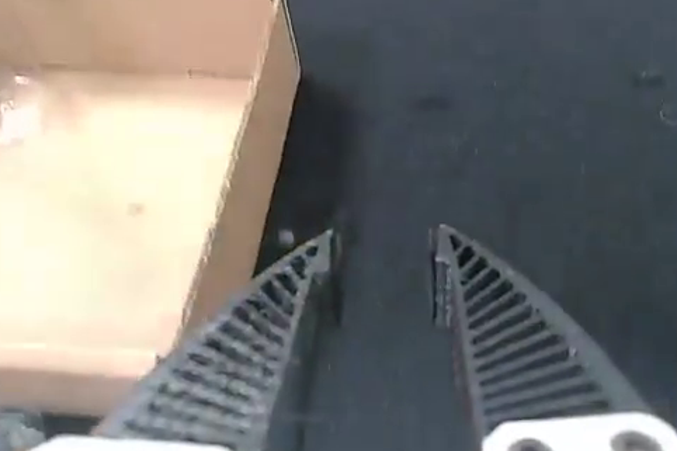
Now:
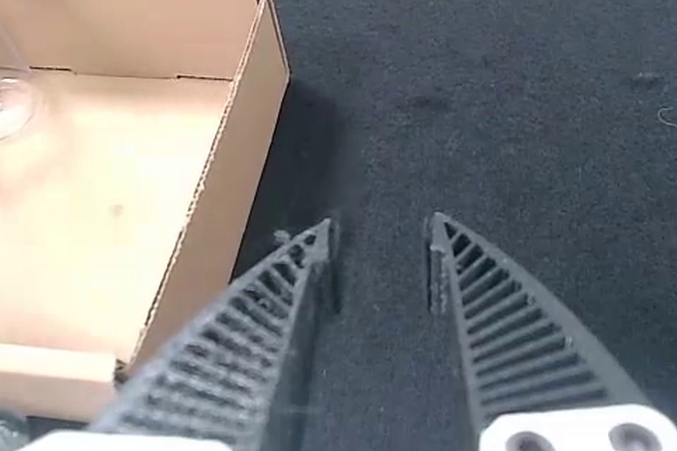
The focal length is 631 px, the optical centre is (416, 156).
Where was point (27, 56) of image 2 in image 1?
[38, 55]
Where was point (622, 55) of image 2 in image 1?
[627, 51]
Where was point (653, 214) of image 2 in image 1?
[658, 209]
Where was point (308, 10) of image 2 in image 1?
[316, 5]
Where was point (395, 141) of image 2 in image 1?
[404, 136]
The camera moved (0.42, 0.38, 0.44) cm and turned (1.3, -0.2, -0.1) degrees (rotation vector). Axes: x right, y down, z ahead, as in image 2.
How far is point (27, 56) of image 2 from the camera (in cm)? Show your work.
Match in image 1: (38, 55)
Lens distortion: small
With the camera's turn undone = (38, 55) rotated by (-1.3, 0.2, 0.1) degrees = (42, 69)
Shift in x = 42 - 27 = 15 px
Pixels from centre = 42 - 416 = -374 px
Depth = (focal length · move right - pixels from centre · move ahead) / shift = (631 · 0.42 - (-374) · 0.44) / 15 = (265.02 - (-164.56)) / 15 = 429.58 / 15 = 28.6 cm
